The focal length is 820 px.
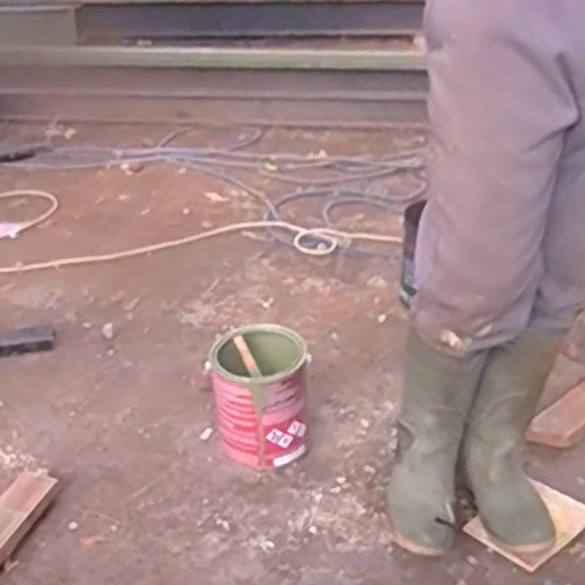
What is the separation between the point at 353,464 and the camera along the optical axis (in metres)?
1.42

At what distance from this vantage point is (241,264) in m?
2.01

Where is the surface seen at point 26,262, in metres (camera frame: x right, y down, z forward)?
(-0.667, -0.070, 2.063)

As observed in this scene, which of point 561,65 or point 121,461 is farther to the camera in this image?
point 121,461

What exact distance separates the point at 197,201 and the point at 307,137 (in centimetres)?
57.0

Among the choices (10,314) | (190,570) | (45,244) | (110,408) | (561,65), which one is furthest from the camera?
(45,244)

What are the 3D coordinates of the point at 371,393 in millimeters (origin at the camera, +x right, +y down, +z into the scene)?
(150, 194, 1564)

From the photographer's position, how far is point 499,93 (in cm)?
92.7

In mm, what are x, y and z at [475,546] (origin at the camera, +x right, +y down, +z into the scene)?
(283, 393, 1248)

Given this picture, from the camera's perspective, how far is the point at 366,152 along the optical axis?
2664 millimetres

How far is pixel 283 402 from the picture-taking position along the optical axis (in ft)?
4.43

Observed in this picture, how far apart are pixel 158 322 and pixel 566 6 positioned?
110.1 centimetres

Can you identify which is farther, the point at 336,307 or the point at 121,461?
the point at 336,307

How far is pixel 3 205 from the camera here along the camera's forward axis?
236.2cm

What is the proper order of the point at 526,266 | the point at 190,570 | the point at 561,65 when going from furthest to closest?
the point at 190,570 → the point at 526,266 → the point at 561,65

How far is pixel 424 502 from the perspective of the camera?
4.000 ft

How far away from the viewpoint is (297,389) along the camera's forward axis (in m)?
1.35

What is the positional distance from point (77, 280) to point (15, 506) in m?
0.81

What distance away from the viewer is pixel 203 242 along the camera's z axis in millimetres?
2113

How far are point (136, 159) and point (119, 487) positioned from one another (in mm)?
1472

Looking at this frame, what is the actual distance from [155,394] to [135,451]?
0.531ft

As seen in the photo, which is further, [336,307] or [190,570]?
[336,307]

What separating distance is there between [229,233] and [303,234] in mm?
193
